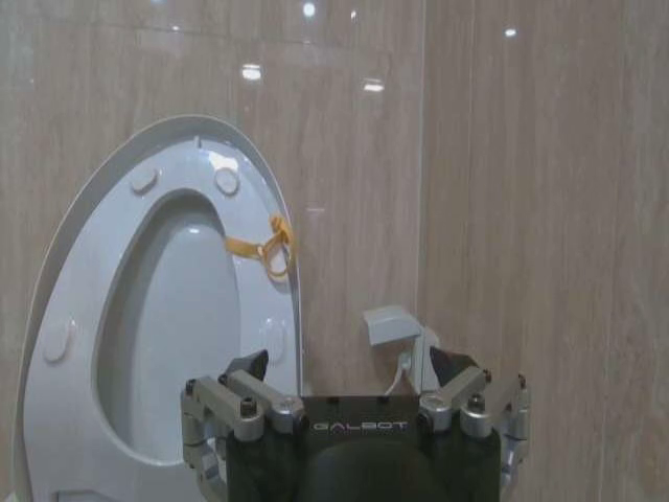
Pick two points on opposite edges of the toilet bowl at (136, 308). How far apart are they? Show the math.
True span ≈ 38.6 cm
Opposite edges: (31, 308), (299, 308)
Span in pixels = 299 - 31 = 268 px
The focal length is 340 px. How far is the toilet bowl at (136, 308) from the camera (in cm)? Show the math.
Depth = focal length × true span / span in pixels = 340 × 38.6 / 268 = 49.0 cm
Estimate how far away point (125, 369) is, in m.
0.509
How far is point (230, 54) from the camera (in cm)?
81.5
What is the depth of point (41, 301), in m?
0.483
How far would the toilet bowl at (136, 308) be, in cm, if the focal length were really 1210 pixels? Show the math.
Depth = focal length × true span / span in pixels = 1210 × 38.6 / 268 = 174.3 cm
